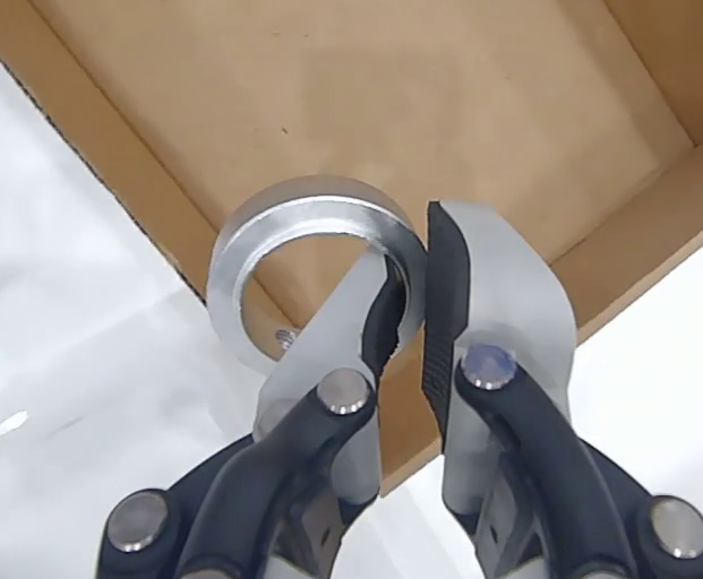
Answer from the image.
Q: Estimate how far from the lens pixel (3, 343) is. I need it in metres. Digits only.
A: 0.273
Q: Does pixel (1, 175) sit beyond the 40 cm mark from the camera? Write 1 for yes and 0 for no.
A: 0
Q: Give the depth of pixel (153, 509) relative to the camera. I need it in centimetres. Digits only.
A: 7.9
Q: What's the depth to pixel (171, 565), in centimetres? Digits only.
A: 7.5
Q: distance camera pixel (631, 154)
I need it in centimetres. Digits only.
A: 25.2
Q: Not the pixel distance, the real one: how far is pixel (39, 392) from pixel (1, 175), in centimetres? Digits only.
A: 9.9
